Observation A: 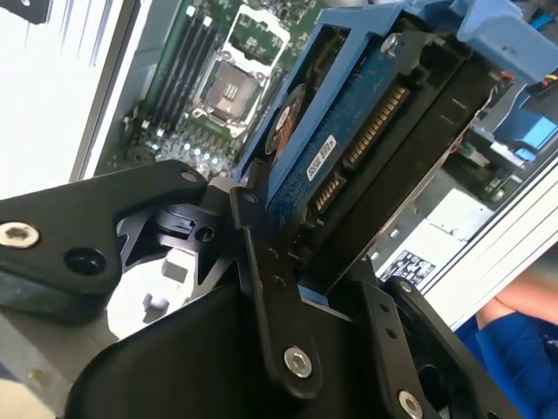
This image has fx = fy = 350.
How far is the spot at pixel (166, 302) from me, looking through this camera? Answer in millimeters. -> 645 mm
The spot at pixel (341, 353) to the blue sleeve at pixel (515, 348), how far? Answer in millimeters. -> 857 mm
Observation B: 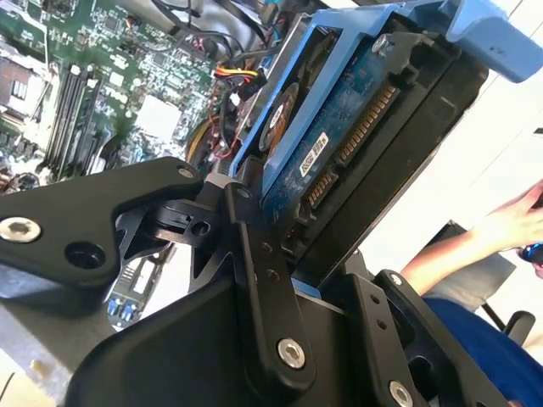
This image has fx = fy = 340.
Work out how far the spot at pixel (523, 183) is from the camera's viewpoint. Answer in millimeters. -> 579 mm
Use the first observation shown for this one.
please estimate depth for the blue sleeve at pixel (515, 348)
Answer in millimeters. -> 731 mm
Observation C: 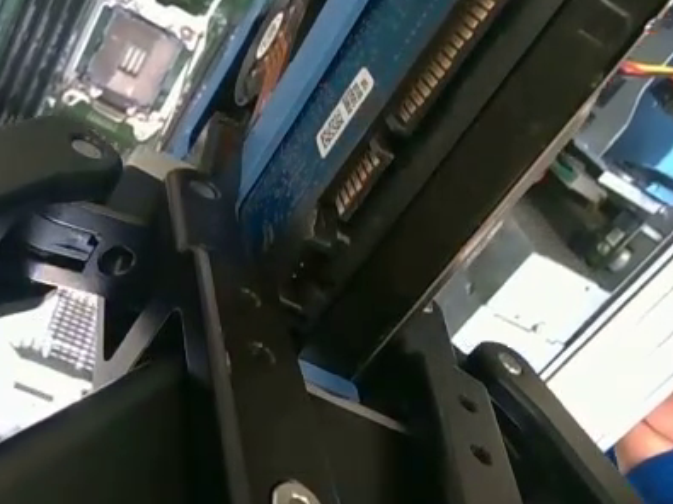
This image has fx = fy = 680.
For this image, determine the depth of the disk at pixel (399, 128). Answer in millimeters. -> 98 mm
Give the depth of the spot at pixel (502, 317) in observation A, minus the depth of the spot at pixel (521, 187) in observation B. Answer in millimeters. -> 173 mm
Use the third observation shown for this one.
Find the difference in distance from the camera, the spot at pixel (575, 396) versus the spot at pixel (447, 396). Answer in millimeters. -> 369 mm
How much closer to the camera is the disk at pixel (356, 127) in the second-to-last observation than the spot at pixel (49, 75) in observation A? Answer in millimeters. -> 357 mm
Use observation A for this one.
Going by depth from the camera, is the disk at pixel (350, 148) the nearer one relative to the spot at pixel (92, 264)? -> No
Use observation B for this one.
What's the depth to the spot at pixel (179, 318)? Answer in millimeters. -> 69 mm
